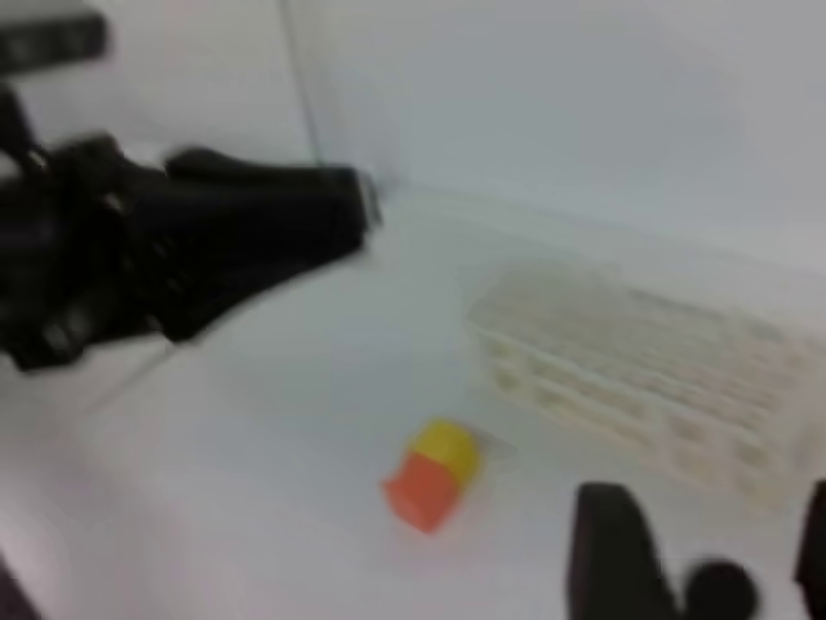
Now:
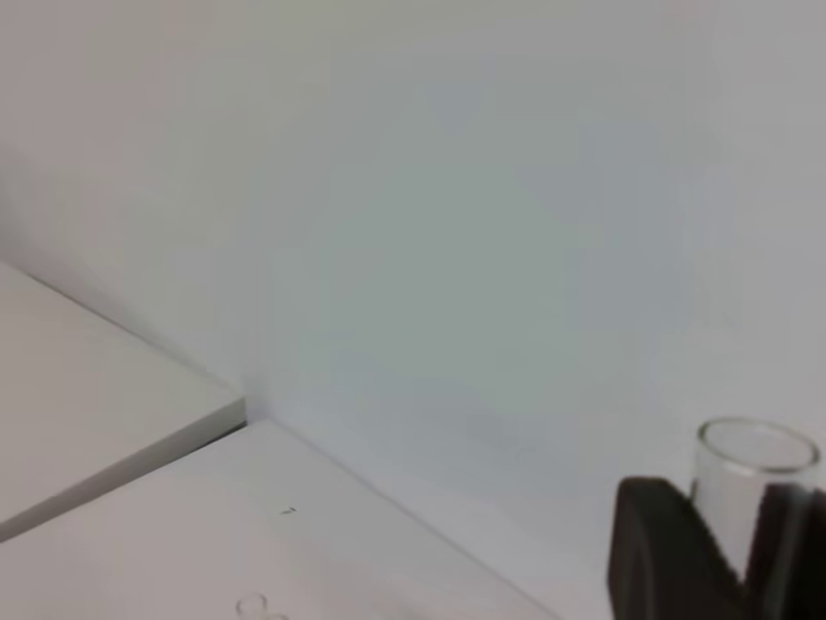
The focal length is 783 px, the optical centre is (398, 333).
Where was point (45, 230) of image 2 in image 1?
[186, 91]
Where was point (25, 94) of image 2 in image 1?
out of view
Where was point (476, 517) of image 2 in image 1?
[593, 189]
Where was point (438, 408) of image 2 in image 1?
[542, 104]
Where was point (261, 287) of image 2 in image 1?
[373, 61]
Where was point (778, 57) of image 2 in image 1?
out of view
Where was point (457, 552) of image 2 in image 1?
[584, 227]
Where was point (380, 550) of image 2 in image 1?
[520, 241]
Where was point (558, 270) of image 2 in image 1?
out of view
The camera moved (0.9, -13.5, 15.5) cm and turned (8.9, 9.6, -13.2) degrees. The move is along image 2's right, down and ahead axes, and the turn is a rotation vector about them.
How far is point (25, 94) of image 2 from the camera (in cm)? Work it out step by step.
Same point in image 1: out of view, so can't triangulate
Estimated depth ≈ 91.2 cm
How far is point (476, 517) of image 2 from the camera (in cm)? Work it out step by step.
Same point in image 1: (593, 189)
Lens distortion: small
Corrected for the turn = (593, 189) rotated by (-8.9, -9.6, 13.2) degrees = (470, 345)
Shift in y = 345 - 517 = -172 px
Pixels from centre = 345 - 333 = 12 px
Depth = (focal length × move down - pixels from centre × move ahead) / shift = (783 × (-13.5) - 12 × 15.5) / (-172) = (-10570.5 - 186) / (-172) = -10756.5 / (-172) = 62.5 cm
